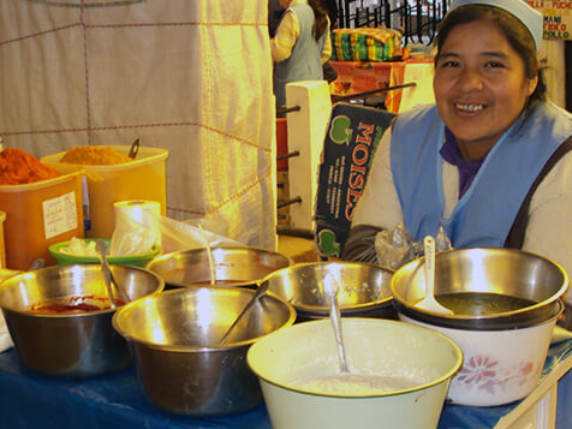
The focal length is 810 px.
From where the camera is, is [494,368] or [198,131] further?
[198,131]

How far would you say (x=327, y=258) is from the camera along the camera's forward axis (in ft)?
11.7

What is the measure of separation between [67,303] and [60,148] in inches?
60.7

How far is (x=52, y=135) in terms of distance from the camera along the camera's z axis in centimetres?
319

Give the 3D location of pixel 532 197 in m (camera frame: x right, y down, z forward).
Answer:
(0.64, -0.04, 2.17)

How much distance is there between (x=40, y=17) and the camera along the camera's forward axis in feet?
10.1

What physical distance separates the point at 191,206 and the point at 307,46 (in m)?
3.68

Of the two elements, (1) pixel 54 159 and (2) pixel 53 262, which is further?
(1) pixel 54 159

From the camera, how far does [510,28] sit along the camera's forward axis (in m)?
2.17

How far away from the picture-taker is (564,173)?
2.14 metres

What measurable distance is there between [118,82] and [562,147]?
65.5 inches

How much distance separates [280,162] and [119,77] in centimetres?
303

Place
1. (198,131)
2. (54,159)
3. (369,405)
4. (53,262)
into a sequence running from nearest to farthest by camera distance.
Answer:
(369,405) < (53,262) < (54,159) < (198,131)

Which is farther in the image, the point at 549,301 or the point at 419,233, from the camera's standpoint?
the point at 419,233

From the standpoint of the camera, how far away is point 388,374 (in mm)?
1399

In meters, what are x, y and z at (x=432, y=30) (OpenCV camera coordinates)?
(2.17, -2.75, 12.35)

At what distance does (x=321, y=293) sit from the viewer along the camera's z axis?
1805mm

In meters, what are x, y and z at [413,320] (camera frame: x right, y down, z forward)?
(0.22, 0.19, 1.45)

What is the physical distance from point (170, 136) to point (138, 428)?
1752 mm

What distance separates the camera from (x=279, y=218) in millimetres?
6061

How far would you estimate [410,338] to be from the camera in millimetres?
1397

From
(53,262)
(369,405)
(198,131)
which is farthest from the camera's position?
(198,131)

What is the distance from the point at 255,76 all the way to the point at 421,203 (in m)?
1.23
